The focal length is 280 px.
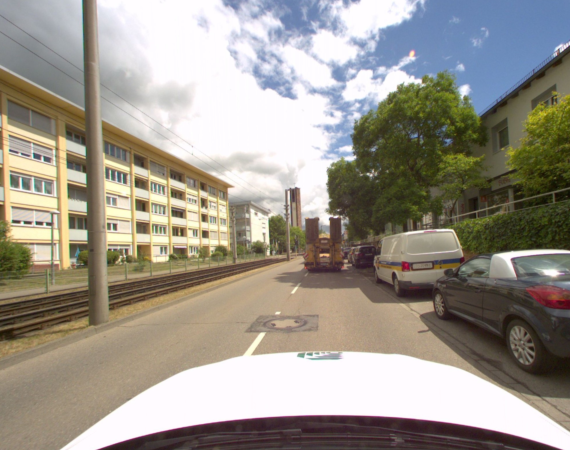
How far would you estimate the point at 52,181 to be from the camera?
86.3 feet

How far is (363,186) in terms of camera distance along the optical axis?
44.9ft

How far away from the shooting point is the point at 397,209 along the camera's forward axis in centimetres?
1180

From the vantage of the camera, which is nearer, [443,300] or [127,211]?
[443,300]

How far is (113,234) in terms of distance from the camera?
1233 inches

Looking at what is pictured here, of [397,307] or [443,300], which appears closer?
[443,300]

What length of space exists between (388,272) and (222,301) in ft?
17.8

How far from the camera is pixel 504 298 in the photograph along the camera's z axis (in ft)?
10.7

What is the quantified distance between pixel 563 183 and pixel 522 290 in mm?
4484

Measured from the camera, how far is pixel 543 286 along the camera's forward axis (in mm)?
2831

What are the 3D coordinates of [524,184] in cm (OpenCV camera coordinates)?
(577, -97, 622)

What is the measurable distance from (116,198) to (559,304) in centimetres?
3629

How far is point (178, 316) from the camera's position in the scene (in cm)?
682

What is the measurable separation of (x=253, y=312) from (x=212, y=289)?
450 cm

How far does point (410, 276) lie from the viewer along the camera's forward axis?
7.43m

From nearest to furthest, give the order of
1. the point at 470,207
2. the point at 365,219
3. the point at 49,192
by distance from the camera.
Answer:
the point at 365,219
the point at 470,207
the point at 49,192

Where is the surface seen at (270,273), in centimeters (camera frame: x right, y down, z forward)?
(-90, 320, 1861)

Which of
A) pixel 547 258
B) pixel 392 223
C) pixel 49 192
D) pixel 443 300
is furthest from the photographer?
pixel 49 192

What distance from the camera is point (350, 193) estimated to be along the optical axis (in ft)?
47.0

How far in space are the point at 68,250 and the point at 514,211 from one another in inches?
1242

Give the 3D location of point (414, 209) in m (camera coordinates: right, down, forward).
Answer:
(5.44, -0.63, 11.24)

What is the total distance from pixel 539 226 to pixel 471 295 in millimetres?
3130

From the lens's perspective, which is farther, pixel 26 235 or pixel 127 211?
pixel 127 211
